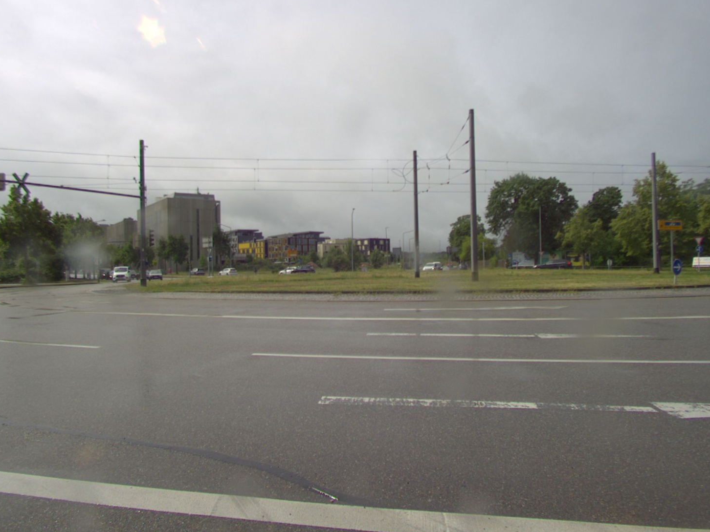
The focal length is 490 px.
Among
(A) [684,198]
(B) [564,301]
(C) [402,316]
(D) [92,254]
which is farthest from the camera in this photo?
(D) [92,254]

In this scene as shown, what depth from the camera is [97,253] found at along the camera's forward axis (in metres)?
76.5

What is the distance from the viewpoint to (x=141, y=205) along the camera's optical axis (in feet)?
93.8

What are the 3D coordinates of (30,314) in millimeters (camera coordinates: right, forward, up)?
(-10057, 14527, -1473)

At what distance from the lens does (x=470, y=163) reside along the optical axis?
25441 mm

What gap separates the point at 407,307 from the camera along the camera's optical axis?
1391 centimetres

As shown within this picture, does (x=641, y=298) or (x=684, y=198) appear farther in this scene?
(x=684, y=198)

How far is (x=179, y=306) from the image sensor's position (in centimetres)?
1588

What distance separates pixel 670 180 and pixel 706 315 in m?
60.7

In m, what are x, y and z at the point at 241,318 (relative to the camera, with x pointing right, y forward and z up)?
(-2.81, 11.90, -1.26)

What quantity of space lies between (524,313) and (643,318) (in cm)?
238

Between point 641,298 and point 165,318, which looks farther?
point 641,298

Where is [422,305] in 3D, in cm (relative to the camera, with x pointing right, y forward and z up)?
(197, 1466, -113)

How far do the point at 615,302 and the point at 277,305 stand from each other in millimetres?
9901

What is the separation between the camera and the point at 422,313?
1234cm

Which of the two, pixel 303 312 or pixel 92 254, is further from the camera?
pixel 92 254

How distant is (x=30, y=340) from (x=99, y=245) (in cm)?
7631

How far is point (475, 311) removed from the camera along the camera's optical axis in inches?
492

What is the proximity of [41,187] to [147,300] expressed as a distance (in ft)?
41.6

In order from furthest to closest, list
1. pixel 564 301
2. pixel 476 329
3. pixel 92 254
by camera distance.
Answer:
pixel 92 254, pixel 564 301, pixel 476 329

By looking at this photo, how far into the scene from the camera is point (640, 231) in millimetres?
62233

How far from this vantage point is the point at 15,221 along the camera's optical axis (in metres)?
48.5

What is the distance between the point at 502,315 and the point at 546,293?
5.60 meters
